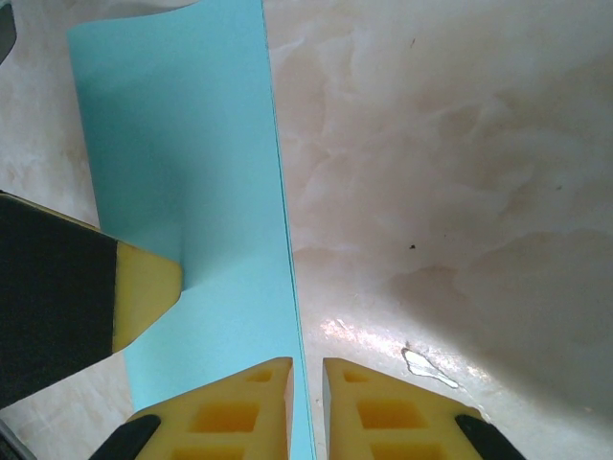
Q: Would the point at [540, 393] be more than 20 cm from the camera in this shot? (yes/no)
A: No.
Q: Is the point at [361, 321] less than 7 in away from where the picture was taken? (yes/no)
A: Yes.
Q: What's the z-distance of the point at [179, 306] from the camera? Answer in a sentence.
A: The range from the camera to the point at [179, 306] is 17.3 cm.
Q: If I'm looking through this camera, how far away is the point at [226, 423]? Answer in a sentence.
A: In camera coordinates, the point at [226, 423] has a depth of 7.2 cm.
